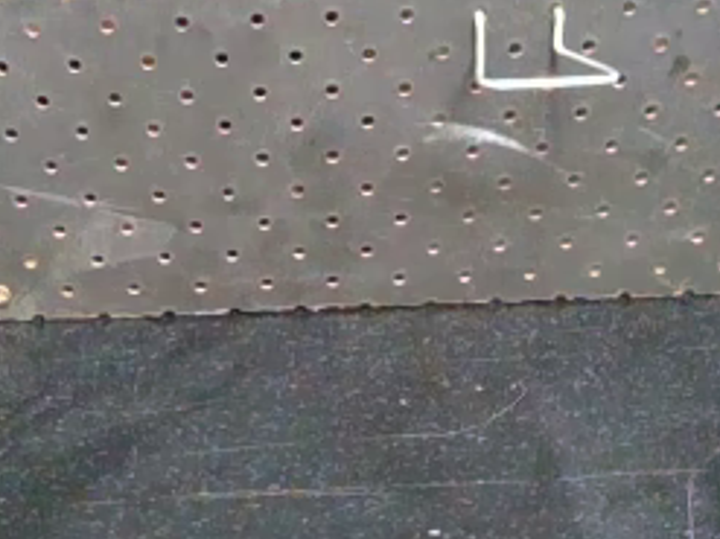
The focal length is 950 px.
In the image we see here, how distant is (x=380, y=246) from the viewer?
14.54 inches

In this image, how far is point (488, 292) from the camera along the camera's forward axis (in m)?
0.385

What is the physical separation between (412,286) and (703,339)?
0.110 m

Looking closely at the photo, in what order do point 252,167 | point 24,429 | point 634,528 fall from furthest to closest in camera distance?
point 252,167
point 24,429
point 634,528

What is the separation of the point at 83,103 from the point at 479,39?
14.2 cm

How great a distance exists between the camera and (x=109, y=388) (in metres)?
0.337

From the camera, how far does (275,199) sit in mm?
355

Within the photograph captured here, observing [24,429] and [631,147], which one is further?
[631,147]

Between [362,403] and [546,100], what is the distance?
0.418ft

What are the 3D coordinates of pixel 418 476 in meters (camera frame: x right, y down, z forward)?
(0.018, 0.066, 0.311)

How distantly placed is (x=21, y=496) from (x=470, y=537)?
0.140 metres

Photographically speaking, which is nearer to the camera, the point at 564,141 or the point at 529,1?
the point at 529,1

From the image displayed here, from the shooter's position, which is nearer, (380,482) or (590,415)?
(380,482)

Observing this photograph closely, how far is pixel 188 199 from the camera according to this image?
0.351 metres

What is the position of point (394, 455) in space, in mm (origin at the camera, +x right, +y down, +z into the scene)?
(10, 61, 318)

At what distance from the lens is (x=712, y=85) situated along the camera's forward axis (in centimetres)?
35.4

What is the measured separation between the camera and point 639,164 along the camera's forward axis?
365 millimetres

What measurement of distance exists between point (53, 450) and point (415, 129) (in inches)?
6.68

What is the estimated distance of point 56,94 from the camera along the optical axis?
32.5 centimetres

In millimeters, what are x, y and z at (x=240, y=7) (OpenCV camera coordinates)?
(-41, -90, 318)

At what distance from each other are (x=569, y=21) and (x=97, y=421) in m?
0.216

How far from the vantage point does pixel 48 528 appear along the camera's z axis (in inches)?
11.24

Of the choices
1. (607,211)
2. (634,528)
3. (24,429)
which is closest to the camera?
(634,528)
